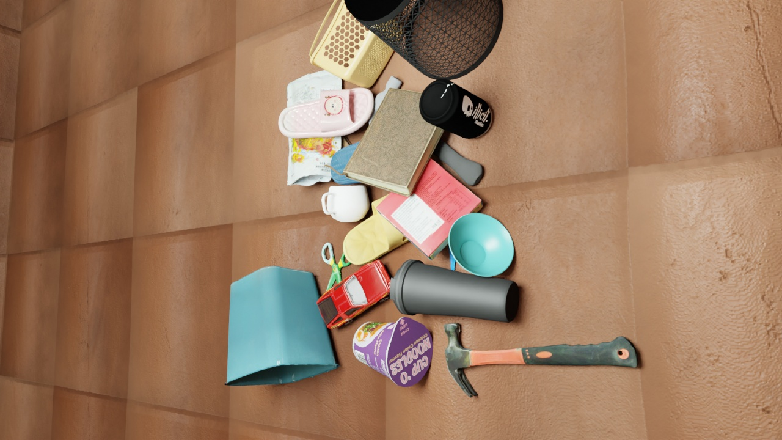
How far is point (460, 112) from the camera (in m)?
0.97
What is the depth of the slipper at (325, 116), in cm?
120.9
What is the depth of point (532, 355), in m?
0.93
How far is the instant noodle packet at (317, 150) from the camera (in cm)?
126.7
